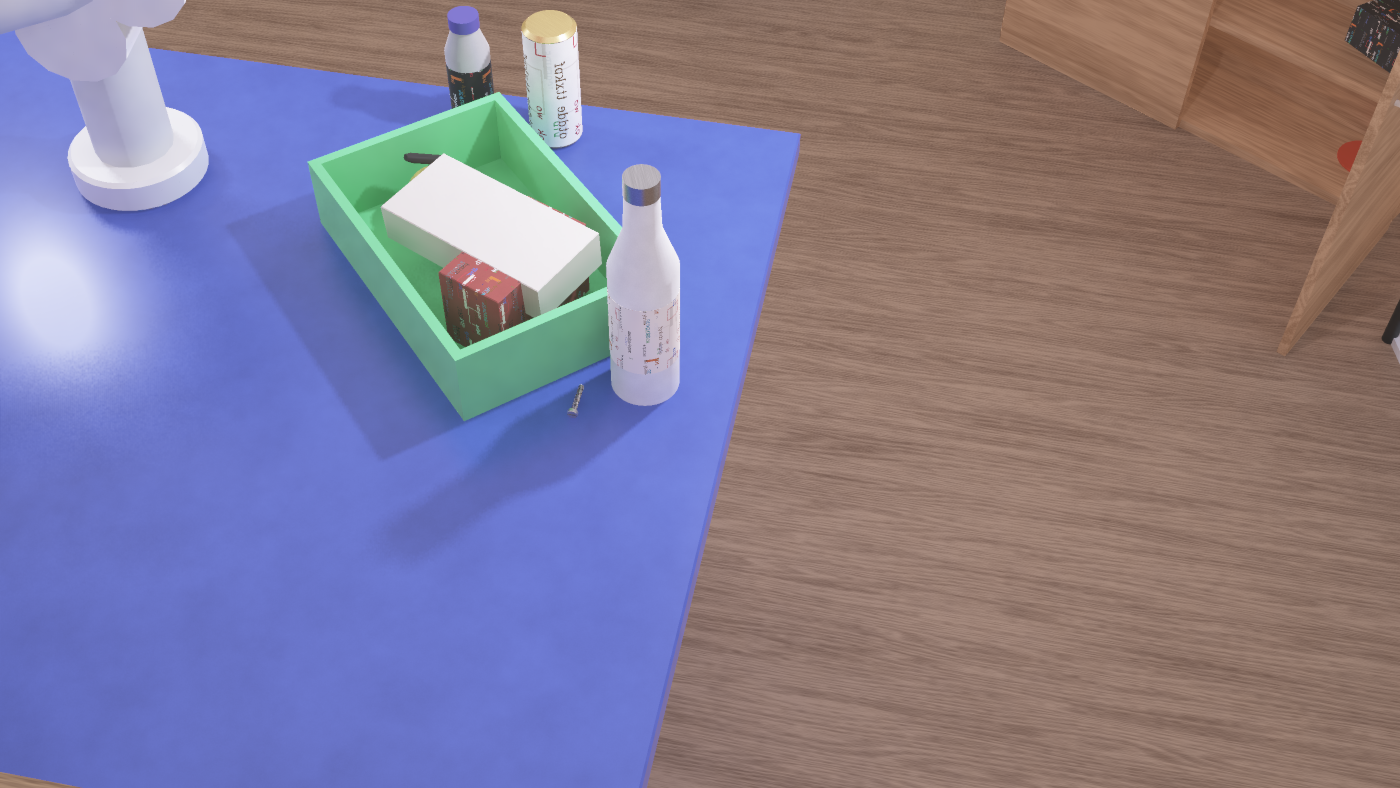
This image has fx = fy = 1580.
[request] The box at pixel (493, 231) from pixel (467, 144), distance?
1. 0.05 meters
2. 0.20 meters
3. 0.03 meters
4. 0.10 meters
[reply] 2. 0.20 meters
[request] What is the distance between the camera and the can at pixel (552, 77)?
1. 0.52 meters
2. 1.53 meters
3. 0.89 meters
[reply] 2. 1.53 meters
[request] what is distance of the box at pixel (493, 231) to the camera
1. 0.66 meters
2. 1.38 meters
[reply] 2. 1.38 meters
[request] Pixel (467, 144) or the bottle at pixel (643, 296), farther from camera?
1. the bottle at pixel (643, 296)
2. pixel (467, 144)
[reply] 2. pixel (467, 144)
[request] Measure the bottle at pixel (643, 296) to the can at pixel (552, 77), straight line.
1. 0.68 meters
2. 0.36 meters
[reply] 2. 0.36 meters
[request] What is the direct line distance between pixel (541, 156) and pixel (47, 473)?
1. 0.16 meters
2. 0.29 meters
3. 0.52 meters
[reply] 3. 0.52 meters
